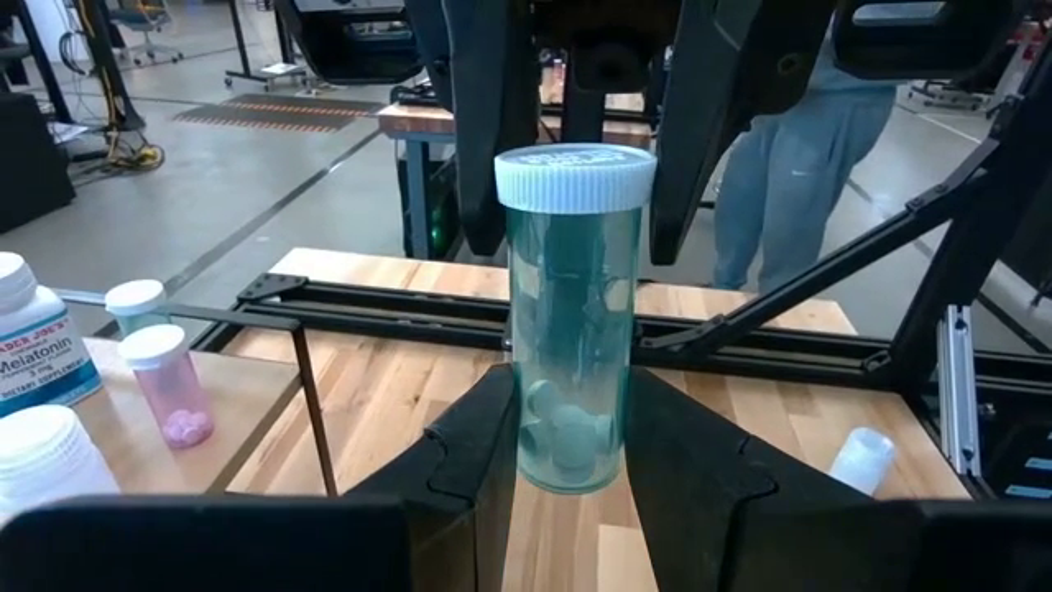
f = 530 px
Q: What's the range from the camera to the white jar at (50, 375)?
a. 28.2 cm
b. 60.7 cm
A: a
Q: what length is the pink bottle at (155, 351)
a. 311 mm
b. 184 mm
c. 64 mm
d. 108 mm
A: c
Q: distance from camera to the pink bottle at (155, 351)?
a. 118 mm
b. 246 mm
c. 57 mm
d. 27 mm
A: b
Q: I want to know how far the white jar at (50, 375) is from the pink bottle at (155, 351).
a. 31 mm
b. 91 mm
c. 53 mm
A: b
